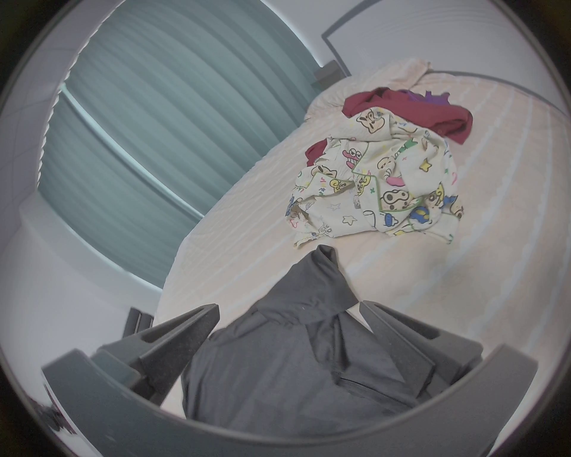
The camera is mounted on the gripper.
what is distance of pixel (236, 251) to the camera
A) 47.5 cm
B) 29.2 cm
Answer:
A)
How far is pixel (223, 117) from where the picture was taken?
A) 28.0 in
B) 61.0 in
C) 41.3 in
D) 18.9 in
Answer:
C)
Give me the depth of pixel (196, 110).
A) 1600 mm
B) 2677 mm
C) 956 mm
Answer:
C)
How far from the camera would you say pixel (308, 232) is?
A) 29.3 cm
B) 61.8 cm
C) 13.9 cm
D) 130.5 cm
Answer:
A)
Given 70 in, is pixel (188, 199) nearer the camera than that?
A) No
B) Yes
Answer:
B)
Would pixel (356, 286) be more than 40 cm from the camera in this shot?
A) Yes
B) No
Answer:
B)
